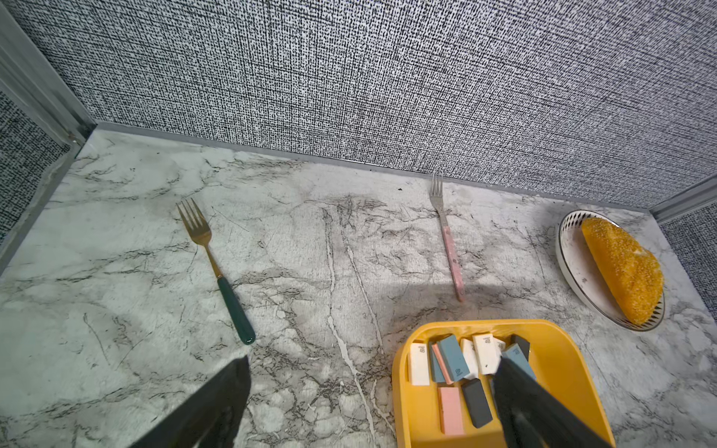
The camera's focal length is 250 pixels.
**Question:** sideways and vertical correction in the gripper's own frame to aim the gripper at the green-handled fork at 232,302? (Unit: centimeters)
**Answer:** 16 cm to the left; 12 cm down.

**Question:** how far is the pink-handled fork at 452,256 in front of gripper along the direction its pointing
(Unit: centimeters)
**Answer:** 27 cm.

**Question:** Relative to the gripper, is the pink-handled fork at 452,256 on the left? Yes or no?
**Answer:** No.

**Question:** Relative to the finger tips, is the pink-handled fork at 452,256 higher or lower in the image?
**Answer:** Higher.

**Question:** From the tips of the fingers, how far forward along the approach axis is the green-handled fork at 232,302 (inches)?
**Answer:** 6 in.

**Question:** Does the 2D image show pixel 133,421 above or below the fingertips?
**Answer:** Below.

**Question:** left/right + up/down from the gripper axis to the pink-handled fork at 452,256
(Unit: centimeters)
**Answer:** 13 cm to the right; 13 cm down.

